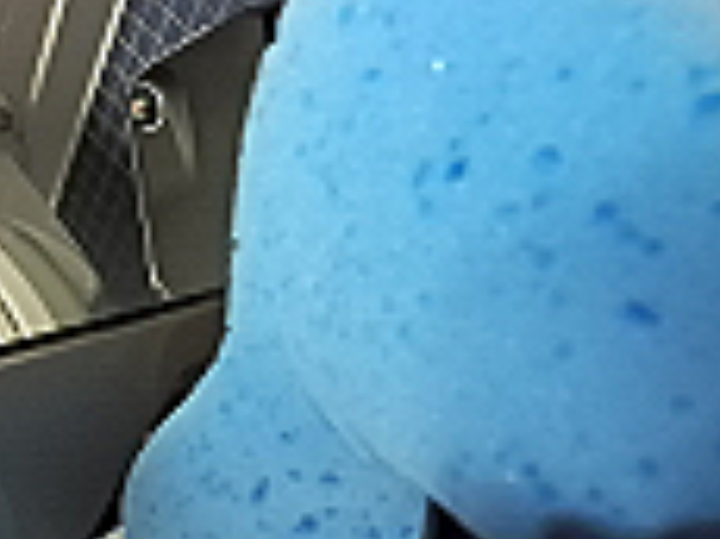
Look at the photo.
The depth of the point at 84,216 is forty-six inches.
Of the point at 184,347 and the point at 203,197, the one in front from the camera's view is the point at 184,347.
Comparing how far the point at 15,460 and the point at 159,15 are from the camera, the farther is the point at 159,15.
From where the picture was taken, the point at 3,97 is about thirty-nine inches away.
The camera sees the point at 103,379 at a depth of eight inches.
